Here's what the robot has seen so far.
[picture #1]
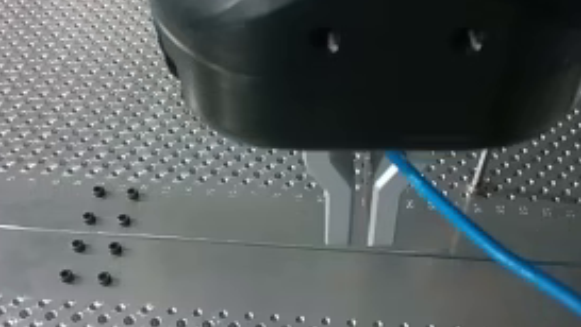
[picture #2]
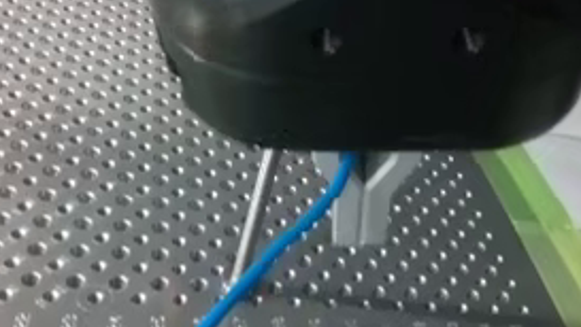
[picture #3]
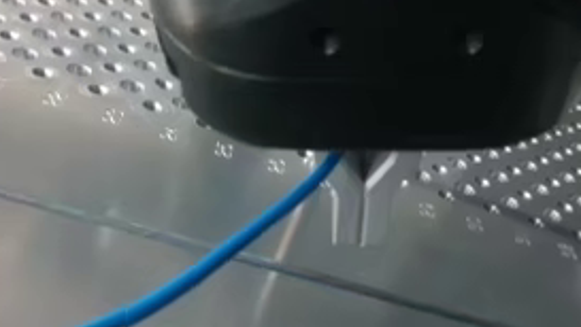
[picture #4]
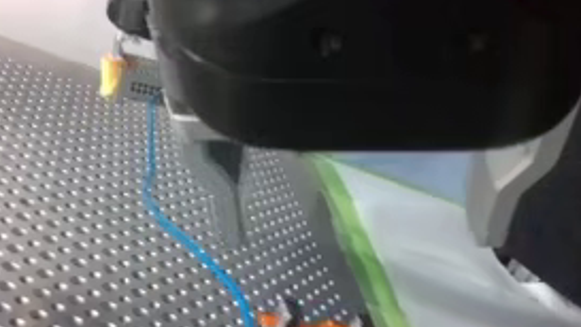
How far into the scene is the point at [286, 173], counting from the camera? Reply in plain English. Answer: It's 74.6 cm away.
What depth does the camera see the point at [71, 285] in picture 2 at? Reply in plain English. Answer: The depth is 32.1 cm.
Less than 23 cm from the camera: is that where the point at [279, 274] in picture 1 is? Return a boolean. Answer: False
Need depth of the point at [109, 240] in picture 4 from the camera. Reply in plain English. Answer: Estimated at 47.9 cm.
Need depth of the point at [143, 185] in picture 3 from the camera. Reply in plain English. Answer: 20.4 cm, roughly.
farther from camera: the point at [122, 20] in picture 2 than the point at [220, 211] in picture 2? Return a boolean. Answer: True
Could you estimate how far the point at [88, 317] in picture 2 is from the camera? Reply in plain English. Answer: Estimated at 30.5 cm.
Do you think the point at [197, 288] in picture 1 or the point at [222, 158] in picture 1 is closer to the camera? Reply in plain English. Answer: The point at [197, 288] in picture 1.
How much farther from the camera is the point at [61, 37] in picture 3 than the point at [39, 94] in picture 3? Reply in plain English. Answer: I'd say 3.8 cm.
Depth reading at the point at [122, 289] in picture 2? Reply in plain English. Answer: Its depth is about 32.1 cm.
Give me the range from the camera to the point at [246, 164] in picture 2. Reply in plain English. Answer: I'd say 41.8 cm.
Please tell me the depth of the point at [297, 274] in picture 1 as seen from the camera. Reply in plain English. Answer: Maybe 52.0 cm.
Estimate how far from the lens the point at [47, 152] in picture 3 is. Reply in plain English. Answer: That's 20.3 cm.
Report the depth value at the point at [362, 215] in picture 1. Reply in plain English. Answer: About 56.0 cm.
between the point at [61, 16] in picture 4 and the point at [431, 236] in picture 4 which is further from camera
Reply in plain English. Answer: The point at [61, 16] in picture 4 is farther.
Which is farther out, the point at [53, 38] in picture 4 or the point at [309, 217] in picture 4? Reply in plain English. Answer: The point at [53, 38] in picture 4 is more distant.
